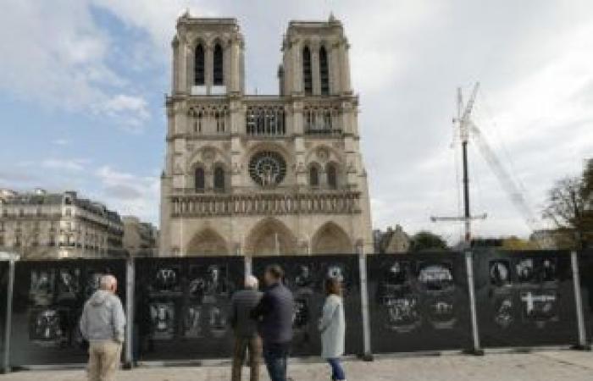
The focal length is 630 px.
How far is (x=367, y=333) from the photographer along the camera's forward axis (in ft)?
39.7

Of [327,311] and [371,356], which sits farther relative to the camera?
[371,356]

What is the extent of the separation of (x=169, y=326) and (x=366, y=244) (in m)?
45.7

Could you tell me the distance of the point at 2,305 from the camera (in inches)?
458

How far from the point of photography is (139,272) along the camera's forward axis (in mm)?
11938

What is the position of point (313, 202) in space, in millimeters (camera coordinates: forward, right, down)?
(56656, 1564, 1106)

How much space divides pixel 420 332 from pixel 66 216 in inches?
2912

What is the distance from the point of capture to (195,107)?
5819 centimetres

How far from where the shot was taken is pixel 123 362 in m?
11.5

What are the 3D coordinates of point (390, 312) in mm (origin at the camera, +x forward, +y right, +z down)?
(12320, 1850, 2397)

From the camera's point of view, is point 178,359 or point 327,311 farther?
point 178,359

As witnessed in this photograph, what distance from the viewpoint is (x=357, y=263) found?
40.4 feet

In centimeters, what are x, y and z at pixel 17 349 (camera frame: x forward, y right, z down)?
(1152, -511, 291)

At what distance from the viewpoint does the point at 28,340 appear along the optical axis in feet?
37.9

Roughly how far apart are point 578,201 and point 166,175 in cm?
3387

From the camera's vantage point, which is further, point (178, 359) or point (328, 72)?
point (328, 72)

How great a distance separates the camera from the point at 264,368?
434 inches

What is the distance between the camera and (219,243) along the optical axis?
56.1 m

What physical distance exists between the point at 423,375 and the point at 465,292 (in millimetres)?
3063

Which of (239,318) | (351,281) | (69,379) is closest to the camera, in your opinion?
(239,318)

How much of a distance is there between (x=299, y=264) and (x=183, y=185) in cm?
4480

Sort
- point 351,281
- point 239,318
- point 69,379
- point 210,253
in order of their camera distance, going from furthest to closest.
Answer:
point 210,253, point 351,281, point 69,379, point 239,318

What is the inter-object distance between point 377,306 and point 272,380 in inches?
186
